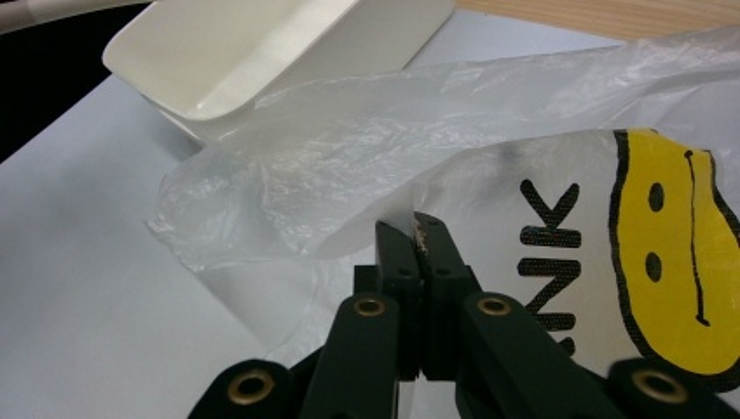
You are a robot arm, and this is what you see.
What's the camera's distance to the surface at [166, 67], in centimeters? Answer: The surface at [166, 67] lies at roughly 35.5 cm from the camera.
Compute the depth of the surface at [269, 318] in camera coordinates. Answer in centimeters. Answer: The surface at [269, 318] appears at a camera distance of 25.2 cm.
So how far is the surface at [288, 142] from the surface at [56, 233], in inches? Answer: The distance from the surface at [288, 142] to the surface at [56, 233] is 11.0 in.
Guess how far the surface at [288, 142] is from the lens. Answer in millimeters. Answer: The z-distance from the camera to the surface at [288, 142] is 247 mm.
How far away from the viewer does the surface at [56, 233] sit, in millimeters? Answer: The depth of the surface at [56, 233] is 360 mm.
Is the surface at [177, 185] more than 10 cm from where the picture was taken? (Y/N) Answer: Y
